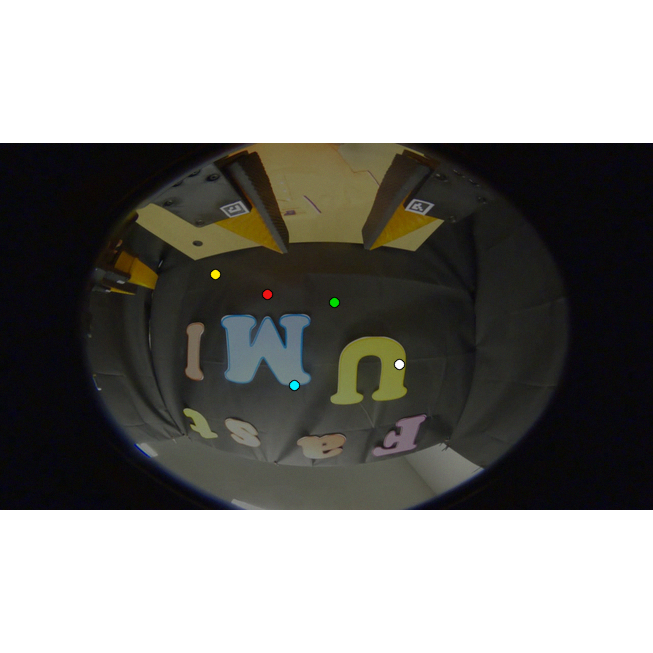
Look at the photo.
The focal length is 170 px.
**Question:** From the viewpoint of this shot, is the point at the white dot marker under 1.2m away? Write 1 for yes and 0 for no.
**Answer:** 1

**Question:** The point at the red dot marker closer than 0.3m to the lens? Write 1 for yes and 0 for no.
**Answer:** 0

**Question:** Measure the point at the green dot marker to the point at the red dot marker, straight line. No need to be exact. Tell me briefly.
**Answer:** Straight line: 0.30m.

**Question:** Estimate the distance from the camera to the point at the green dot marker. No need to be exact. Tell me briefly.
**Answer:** It's 0.70m away.

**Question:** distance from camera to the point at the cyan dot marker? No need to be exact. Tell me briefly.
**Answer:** It's about 0.68m away.

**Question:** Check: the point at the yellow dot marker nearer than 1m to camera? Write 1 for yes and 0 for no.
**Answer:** 1

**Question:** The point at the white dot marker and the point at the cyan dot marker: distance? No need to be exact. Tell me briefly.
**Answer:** It's about 0.50m.

